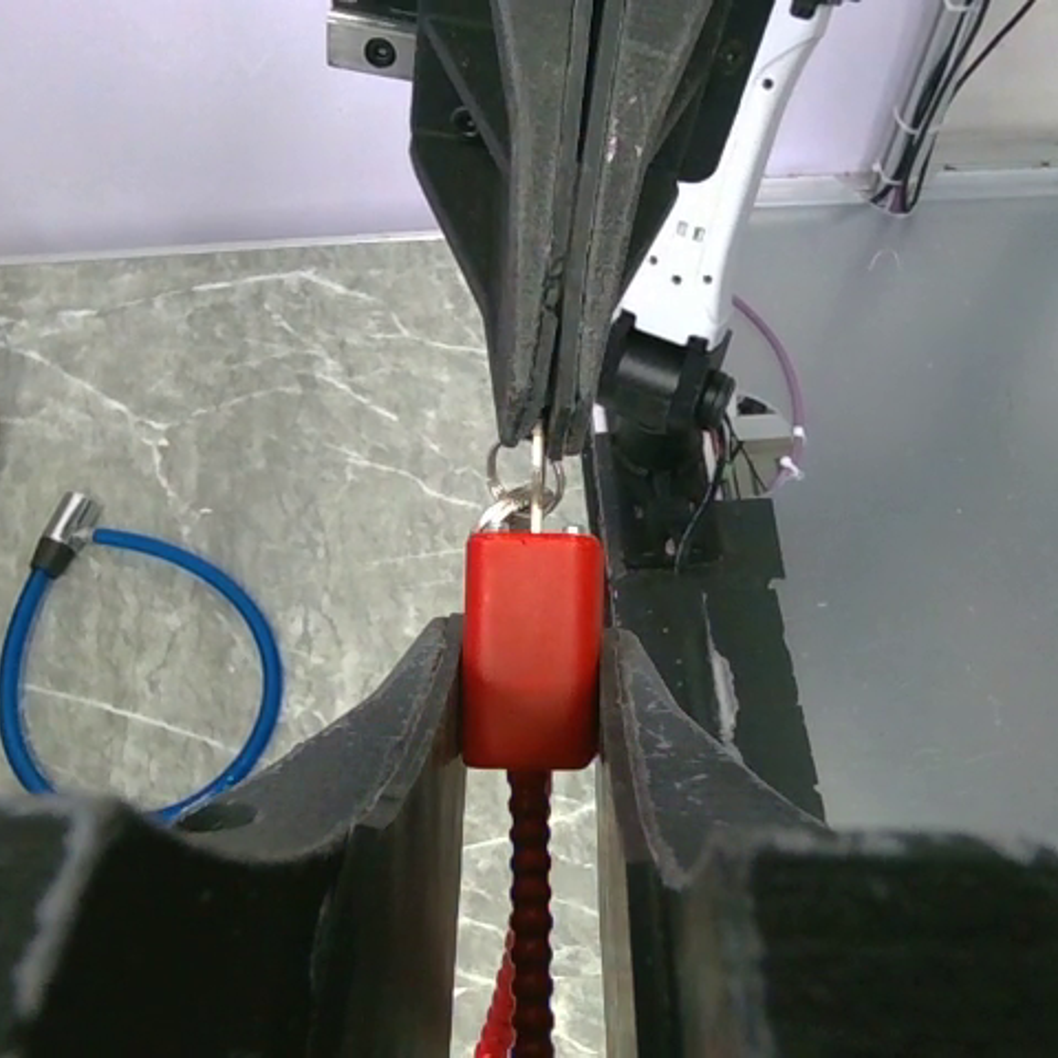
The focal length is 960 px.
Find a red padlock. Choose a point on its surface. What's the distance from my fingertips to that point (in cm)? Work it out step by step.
Where the fingertips would meet: pixel (544, 647), depth: about 14.9 cm
Red padlock: pixel (536, 571), depth: about 12.3 cm
Ahead = object depth - fingertip depth = 12.3 - 14.9 = -2.6 cm
Right of the fingertips: about 0.0 cm
Down from the fingertips: about -1.3 cm
Distance = sqrt(ahead^2 + right^2 + down^2) = sqrt((-2.6)^2 + 0.0^2 + (-1.3)^2) = 2.9 cm
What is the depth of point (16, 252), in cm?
85.8
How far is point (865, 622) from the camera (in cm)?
66.2
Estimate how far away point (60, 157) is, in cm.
78.1
